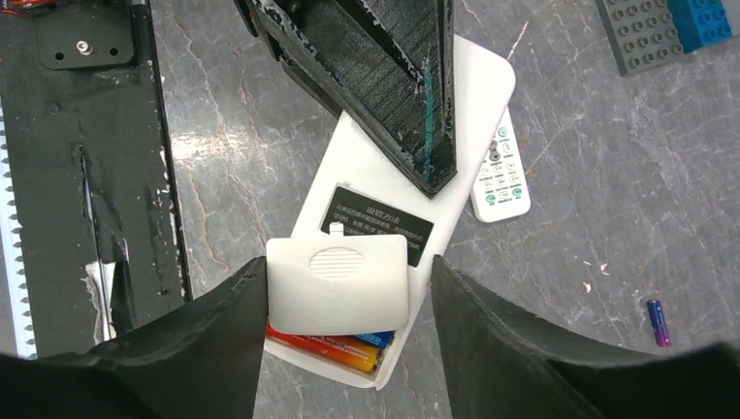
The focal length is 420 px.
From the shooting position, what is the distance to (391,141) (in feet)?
0.457

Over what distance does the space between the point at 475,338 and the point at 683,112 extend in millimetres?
458

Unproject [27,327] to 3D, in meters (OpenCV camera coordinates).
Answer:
(-0.264, 0.091, 0.309)

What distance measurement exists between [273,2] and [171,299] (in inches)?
11.13

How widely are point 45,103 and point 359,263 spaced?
323mm

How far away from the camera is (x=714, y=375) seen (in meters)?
0.036

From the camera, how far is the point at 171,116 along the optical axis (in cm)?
33.9

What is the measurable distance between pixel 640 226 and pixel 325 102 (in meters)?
0.377

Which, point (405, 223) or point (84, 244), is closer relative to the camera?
point (405, 223)

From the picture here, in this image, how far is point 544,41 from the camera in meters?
0.402

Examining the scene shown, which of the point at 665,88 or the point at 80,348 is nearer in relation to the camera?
the point at 80,348

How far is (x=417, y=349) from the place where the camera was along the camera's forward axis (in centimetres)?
36.6

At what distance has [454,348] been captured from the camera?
11.1 centimetres

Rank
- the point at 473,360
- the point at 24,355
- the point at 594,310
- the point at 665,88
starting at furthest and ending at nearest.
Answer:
the point at 665,88 → the point at 594,310 → the point at 24,355 → the point at 473,360

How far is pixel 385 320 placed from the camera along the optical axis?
0.145 metres

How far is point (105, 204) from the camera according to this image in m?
0.324

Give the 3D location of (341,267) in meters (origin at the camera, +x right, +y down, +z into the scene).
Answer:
(-0.010, 0.020, 0.143)

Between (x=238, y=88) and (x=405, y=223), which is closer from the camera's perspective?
(x=405, y=223)

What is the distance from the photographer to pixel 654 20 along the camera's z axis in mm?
414

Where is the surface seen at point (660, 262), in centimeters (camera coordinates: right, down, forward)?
(28.2, 5.1, 41.3)

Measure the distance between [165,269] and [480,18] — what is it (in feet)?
1.163

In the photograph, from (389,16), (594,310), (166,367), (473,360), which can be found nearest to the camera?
(166,367)
